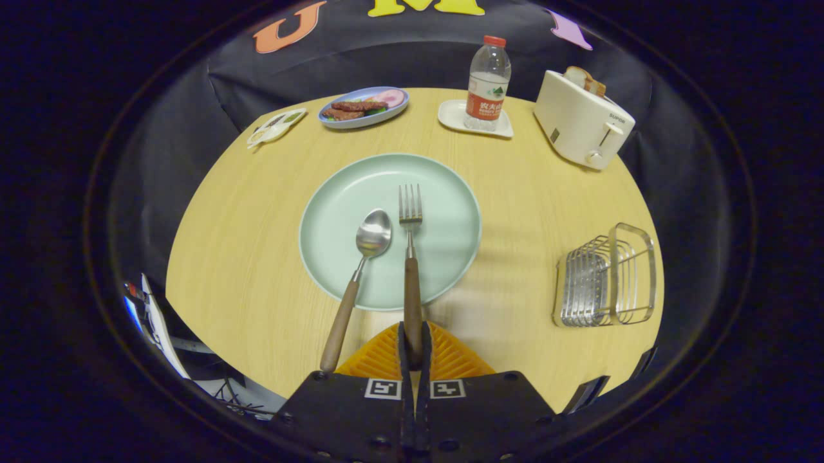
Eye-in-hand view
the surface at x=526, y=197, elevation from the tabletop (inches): 0
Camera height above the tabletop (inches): 8
